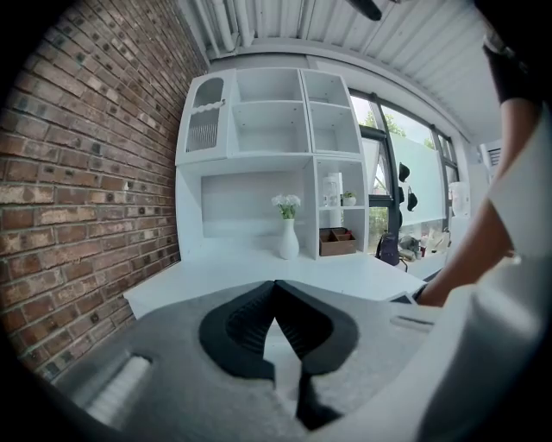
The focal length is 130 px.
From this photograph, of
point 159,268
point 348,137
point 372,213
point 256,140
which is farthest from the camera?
point 372,213

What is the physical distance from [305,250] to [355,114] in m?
0.85

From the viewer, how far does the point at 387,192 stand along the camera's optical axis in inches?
50.03

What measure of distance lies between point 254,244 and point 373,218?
1474mm

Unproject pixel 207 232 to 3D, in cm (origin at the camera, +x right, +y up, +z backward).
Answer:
(-48.0, -9.6, -85.4)

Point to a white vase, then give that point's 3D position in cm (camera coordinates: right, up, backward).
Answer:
(287, 238), at (6.0, -9.7, -63.6)

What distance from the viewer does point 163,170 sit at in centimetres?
58.2

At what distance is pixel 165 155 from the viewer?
1.902ft

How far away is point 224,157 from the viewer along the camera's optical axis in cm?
54.8

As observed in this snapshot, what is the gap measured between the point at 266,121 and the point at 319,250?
32.33 inches

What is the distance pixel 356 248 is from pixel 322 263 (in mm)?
275

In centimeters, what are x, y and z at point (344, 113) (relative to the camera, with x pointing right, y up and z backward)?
(40.9, 62.6, -59.2)

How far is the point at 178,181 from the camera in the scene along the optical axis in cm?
57.1

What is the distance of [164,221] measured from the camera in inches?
24.00

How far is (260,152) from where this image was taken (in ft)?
2.61

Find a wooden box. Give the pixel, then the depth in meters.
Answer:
(337, 240), 0.618 meters

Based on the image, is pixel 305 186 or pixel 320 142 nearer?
pixel 305 186

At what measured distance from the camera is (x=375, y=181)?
1383mm

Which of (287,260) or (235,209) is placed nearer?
(287,260)
